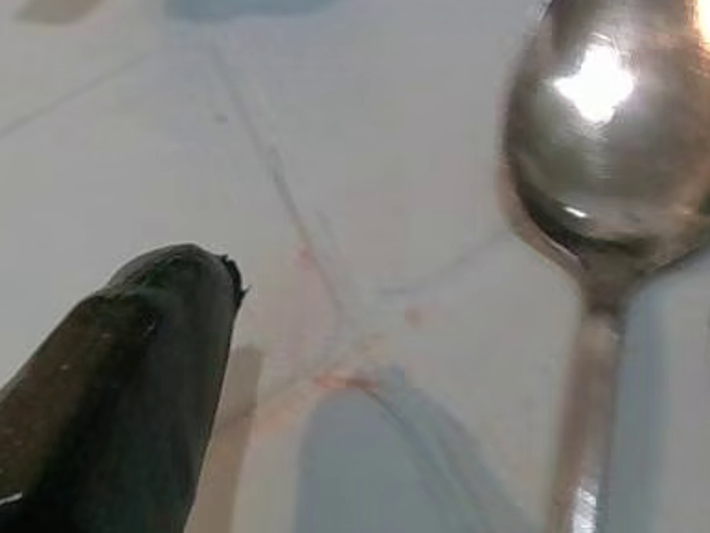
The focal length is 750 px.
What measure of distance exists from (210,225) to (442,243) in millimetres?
44

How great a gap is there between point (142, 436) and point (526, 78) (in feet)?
0.260

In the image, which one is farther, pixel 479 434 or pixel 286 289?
pixel 286 289

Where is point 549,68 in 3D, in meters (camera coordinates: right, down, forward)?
(0.030, -0.031, 0.113)

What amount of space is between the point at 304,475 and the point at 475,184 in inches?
2.22

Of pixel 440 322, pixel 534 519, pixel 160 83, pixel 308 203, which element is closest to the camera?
pixel 534 519

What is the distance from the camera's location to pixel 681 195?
101 millimetres

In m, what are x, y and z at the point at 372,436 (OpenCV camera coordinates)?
(0.003, 0.023, 0.105)

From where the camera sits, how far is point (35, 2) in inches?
8.44

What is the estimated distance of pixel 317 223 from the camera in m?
0.132

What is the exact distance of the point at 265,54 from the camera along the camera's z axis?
0.169m

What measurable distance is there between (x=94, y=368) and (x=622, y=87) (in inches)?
3.19

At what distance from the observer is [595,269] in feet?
0.350

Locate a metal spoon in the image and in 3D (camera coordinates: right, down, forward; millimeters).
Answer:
(624, 111), at (39, -23, 105)

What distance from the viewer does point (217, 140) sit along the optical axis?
0.505 feet

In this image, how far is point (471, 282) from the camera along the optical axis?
116 mm

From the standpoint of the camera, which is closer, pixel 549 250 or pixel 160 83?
pixel 549 250

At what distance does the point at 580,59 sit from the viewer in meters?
0.110
